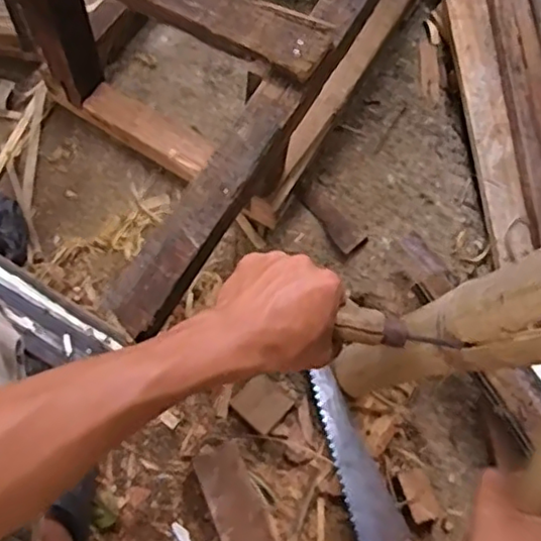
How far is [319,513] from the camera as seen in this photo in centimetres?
83.6

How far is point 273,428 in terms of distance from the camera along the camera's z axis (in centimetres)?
87.2

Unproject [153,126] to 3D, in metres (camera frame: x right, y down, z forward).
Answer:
(-0.174, -0.215, 0.932)

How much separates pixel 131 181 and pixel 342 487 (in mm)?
510

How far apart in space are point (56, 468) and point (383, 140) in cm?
75.7

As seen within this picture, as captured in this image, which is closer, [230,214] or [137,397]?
[137,397]

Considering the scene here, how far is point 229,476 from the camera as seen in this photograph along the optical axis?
0.82 metres

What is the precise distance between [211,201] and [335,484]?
44.3cm

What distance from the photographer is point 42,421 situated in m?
0.36

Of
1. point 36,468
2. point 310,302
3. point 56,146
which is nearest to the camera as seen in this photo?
point 36,468

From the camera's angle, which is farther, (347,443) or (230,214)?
(347,443)

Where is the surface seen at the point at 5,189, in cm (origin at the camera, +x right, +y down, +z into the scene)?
(-39.6, -12.3, 94.1)

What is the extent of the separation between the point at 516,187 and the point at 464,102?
157 mm

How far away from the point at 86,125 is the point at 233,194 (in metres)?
0.51

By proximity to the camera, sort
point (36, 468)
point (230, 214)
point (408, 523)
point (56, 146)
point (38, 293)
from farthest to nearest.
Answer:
point (56, 146) > point (408, 523) > point (230, 214) > point (38, 293) > point (36, 468)

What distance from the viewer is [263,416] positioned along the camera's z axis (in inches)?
34.64

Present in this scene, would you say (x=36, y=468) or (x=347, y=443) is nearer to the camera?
(x=36, y=468)

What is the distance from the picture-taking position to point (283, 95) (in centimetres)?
61.9

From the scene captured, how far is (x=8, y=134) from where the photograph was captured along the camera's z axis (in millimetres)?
974

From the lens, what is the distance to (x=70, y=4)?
31.07 inches

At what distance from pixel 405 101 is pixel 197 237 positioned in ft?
1.97

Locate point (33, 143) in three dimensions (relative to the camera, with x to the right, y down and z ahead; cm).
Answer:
(-36.7, -19.8, 96.9)

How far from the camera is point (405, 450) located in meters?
0.88
